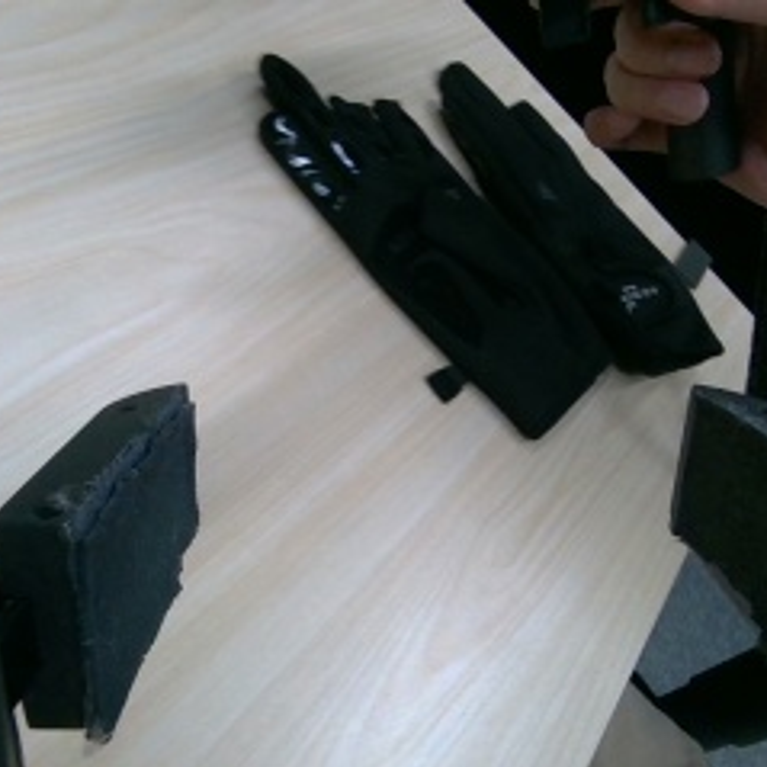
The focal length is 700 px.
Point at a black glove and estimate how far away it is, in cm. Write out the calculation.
Position in the image: (463, 274)
Opposite edges: (272, 56), (572, 399)
Size in the image = √((572 - 272)² + (399 - 56)²) = 456 px
Physical size ≈ 21.3 cm
Distance = focal length · physical size / size in the image = 700 · 21.3 / 456 = 32.7 cm
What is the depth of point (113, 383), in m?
0.23
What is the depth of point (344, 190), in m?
0.32
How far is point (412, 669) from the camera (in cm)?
23.7
